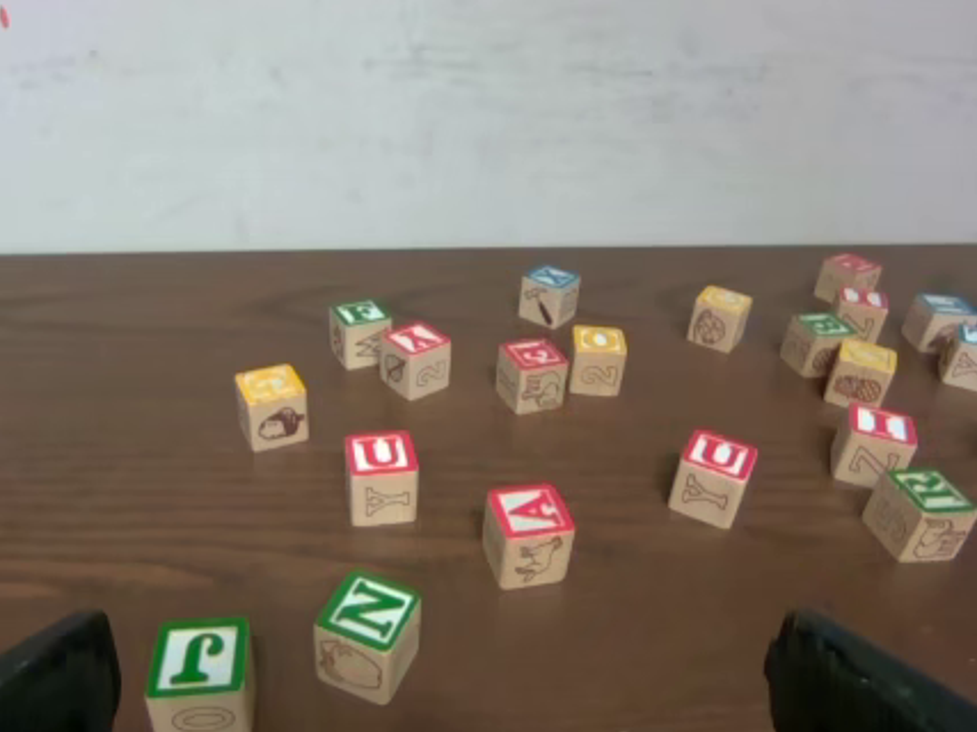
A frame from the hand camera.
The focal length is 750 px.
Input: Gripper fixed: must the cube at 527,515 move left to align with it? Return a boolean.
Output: true
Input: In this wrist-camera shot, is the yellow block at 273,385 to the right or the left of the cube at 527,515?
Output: left
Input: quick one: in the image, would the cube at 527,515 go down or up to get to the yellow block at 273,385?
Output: up
